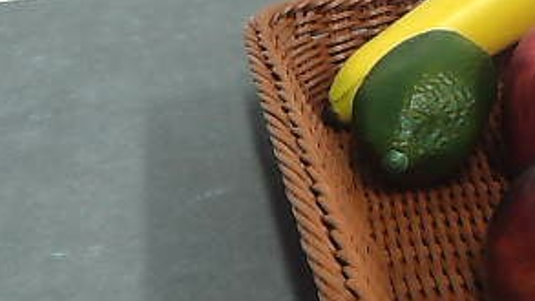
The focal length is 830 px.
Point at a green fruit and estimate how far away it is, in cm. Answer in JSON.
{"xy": [424, 103], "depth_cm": 33.7}
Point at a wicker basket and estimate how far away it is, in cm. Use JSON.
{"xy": [391, 258], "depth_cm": 32.7}
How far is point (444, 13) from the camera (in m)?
0.393
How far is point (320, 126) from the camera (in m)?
0.396
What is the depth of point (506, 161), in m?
0.361
